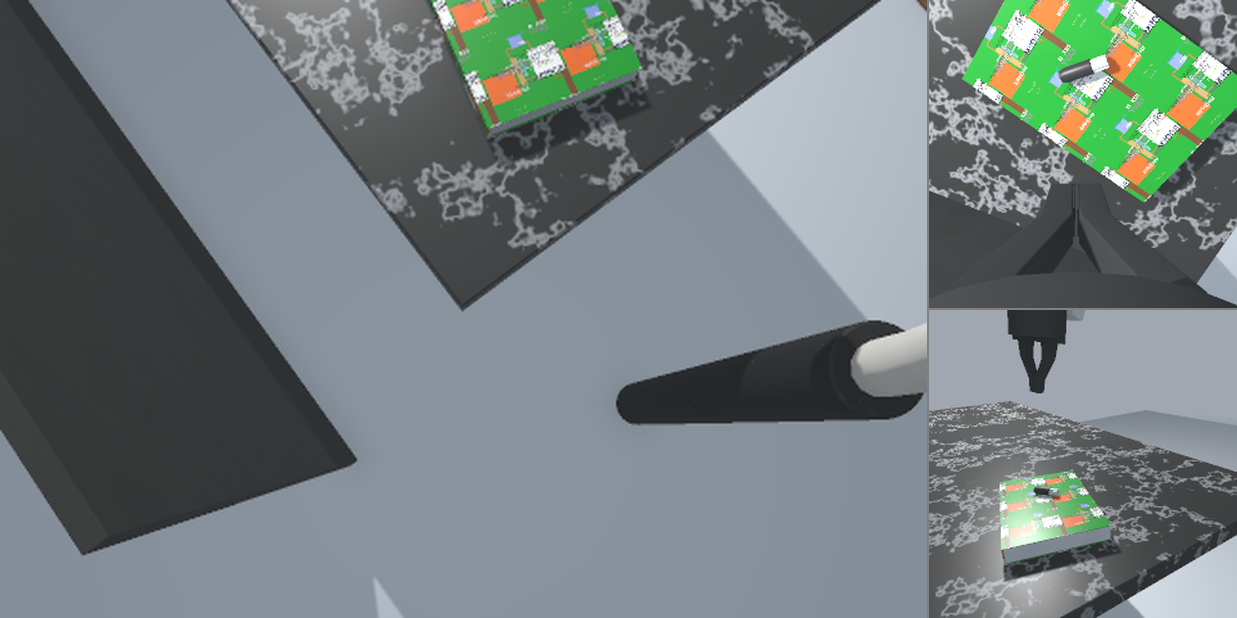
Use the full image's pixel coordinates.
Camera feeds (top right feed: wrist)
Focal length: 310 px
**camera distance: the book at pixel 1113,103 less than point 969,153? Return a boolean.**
True

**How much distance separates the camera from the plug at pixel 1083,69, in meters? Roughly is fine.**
About 0.27 meters.

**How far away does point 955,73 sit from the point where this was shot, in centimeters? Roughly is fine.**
About 33 centimeters.

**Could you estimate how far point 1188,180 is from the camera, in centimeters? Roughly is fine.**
About 36 centimeters.

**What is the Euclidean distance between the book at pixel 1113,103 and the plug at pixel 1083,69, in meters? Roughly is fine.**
About 0.05 meters.

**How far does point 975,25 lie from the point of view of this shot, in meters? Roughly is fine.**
About 0.31 meters.

